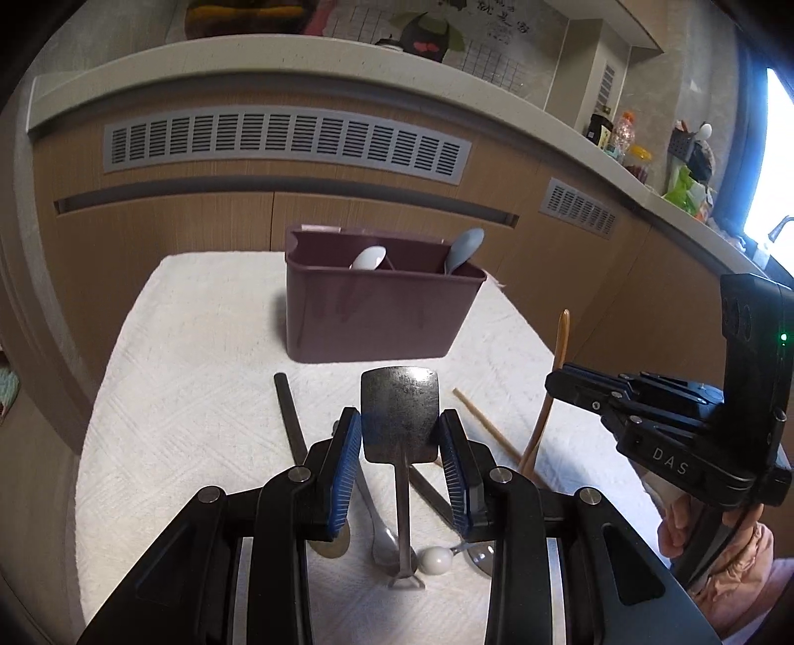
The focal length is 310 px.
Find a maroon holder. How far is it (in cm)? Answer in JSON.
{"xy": [346, 314], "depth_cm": 26.2}
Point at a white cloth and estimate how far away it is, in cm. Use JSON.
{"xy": [186, 408], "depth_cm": 20.8}
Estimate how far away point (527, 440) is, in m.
0.277
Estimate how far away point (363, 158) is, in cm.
39.3
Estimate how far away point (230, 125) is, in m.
0.298
